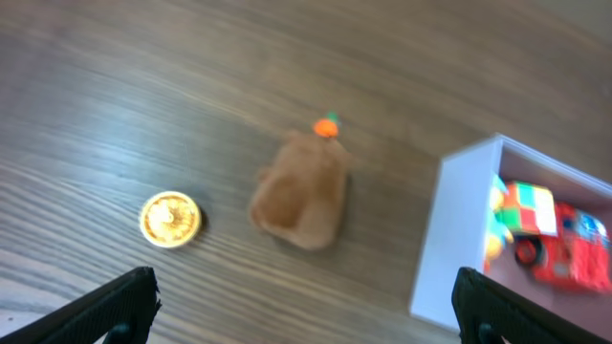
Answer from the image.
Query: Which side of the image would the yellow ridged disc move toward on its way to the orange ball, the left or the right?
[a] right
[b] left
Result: a
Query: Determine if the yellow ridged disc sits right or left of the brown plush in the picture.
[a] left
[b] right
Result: a
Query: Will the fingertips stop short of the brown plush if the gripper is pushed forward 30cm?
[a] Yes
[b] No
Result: b
